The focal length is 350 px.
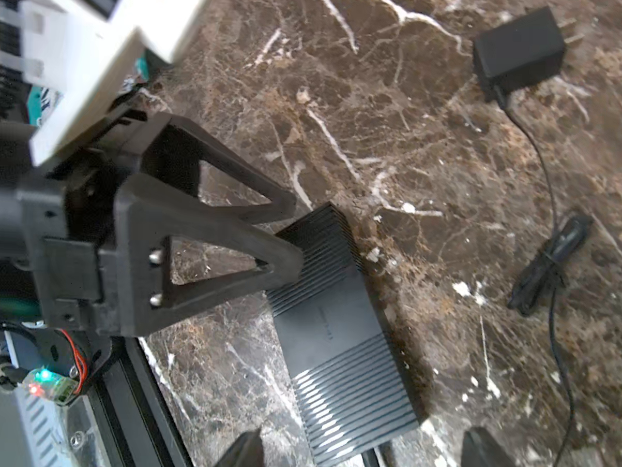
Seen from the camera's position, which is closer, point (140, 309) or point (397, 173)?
point (140, 309)

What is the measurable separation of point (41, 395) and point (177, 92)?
276mm

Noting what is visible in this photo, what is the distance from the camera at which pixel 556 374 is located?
171 mm

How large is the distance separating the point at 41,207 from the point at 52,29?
0.06 metres

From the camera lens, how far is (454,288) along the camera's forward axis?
20.8 cm

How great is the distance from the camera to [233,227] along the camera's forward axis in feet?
0.52

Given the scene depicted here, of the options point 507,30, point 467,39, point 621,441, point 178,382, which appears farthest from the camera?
point 178,382

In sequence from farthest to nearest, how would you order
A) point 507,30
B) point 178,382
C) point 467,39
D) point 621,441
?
1. point 178,382
2. point 467,39
3. point 507,30
4. point 621,441

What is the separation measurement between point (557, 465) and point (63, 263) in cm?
24.4

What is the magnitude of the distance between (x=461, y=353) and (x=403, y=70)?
0.664 ft

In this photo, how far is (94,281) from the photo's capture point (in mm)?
151

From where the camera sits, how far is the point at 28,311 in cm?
32.5

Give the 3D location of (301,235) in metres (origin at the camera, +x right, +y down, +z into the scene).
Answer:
(-0.004, 0.002, 0.239)

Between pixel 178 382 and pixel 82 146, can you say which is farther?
pixel 178 382

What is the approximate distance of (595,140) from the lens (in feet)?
0.64

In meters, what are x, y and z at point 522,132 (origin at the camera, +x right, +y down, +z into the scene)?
(0.141, -0.062, 0.215)

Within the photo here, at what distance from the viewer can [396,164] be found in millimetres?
250

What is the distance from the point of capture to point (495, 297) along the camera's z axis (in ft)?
0.64

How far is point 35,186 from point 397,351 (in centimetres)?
17.8

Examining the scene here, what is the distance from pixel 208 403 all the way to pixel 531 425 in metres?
0.22

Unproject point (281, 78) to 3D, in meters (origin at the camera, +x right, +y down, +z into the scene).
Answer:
(-0.023, -0.128, 0.325)

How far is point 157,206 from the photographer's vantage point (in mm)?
141
